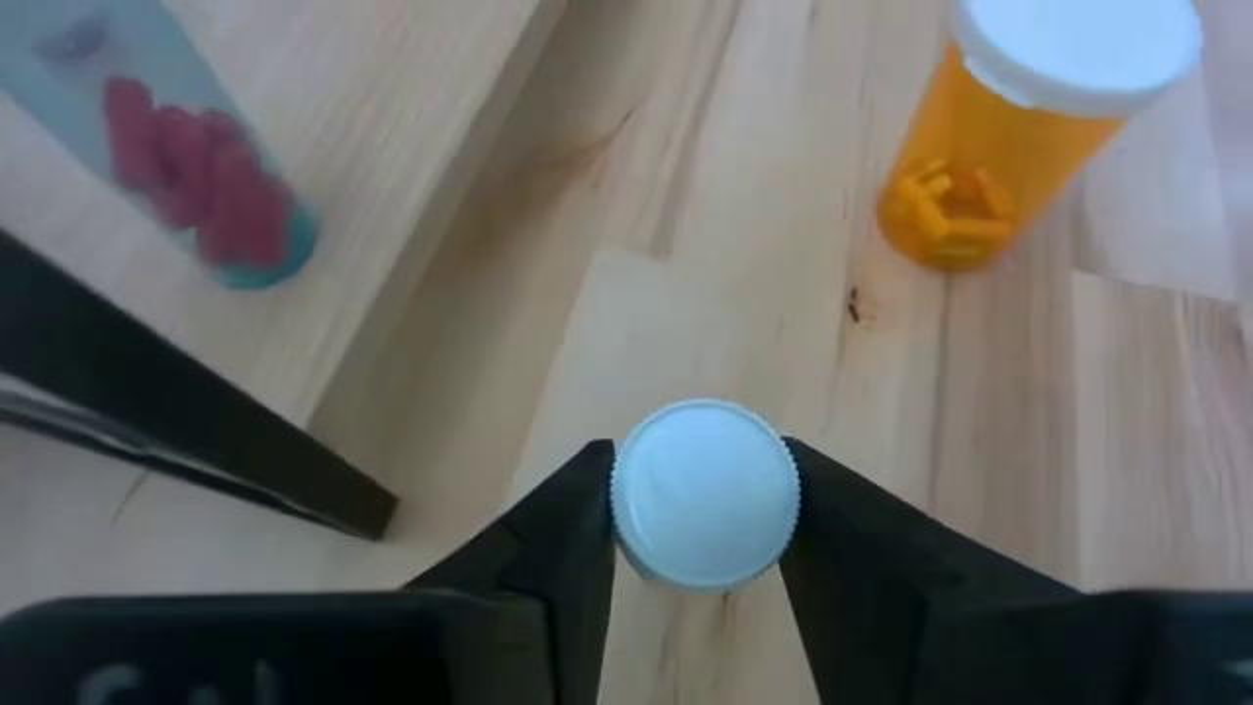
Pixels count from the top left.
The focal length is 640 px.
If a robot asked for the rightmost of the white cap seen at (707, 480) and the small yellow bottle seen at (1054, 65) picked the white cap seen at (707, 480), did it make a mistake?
yes

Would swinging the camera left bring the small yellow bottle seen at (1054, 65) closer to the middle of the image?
no

